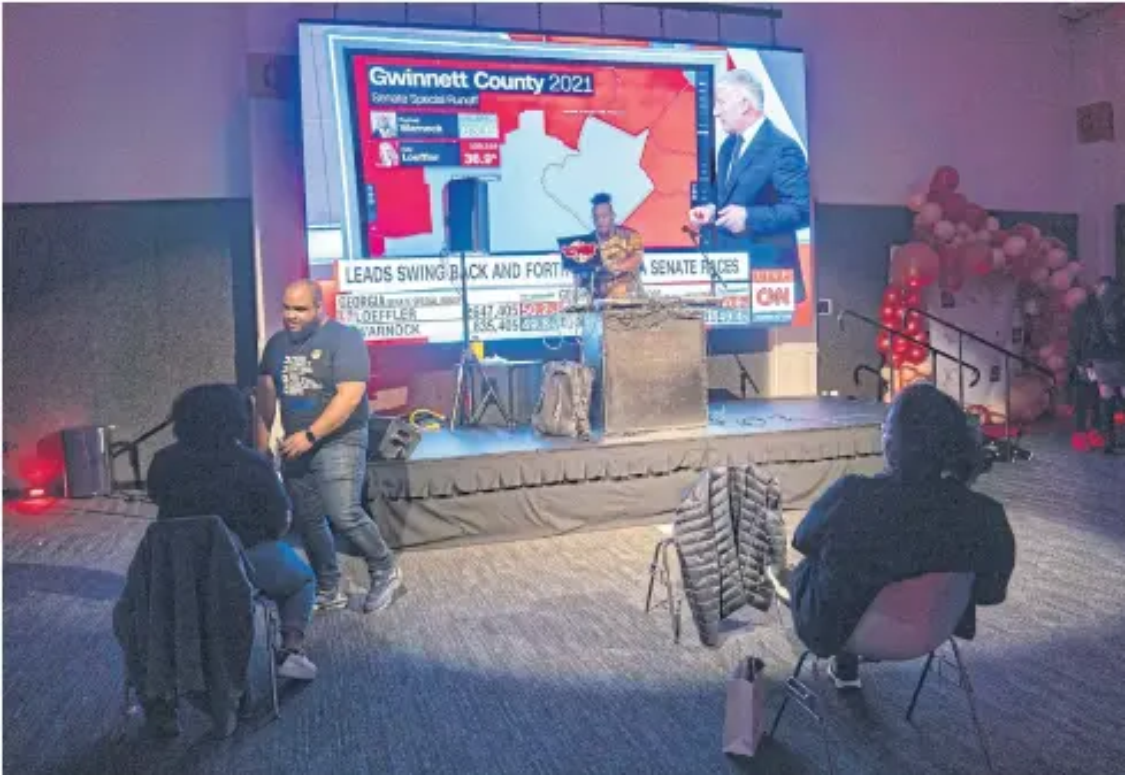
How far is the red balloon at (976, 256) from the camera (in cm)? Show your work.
Opposite edges: (978, 241), (978, 275)
Physical size ≈ 31.3 cm
Size in pixels = 275 - 241 = 34 px
Focal length ≈ 990 px
Depth = focal length * physical size / size in pixels = 990 * 31.3 / 34 = 911.4 cm
